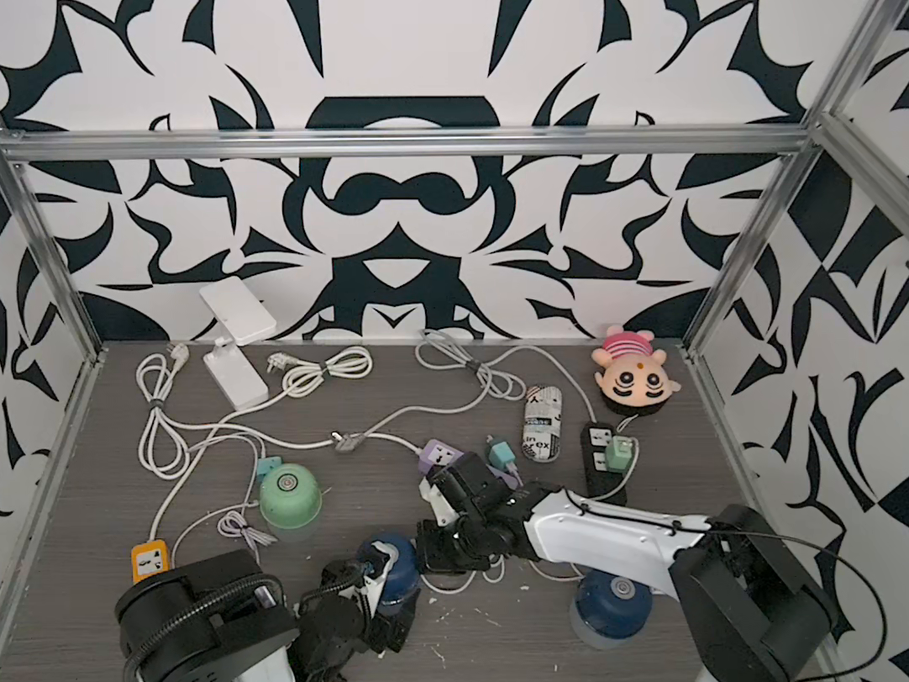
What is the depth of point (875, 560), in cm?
75.3
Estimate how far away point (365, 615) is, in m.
0.757
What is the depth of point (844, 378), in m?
0.890
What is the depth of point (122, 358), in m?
1.209
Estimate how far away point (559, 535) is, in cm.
62.0
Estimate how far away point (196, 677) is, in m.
0.469
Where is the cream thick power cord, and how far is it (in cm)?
(347, 441), 104.9 cm
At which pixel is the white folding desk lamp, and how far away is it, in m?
(242, 320), 0.910 m
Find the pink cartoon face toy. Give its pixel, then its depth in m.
(632, 377), 1.065 m
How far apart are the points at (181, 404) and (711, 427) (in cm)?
94.0
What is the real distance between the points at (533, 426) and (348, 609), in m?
0.493
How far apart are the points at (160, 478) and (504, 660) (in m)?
0.590
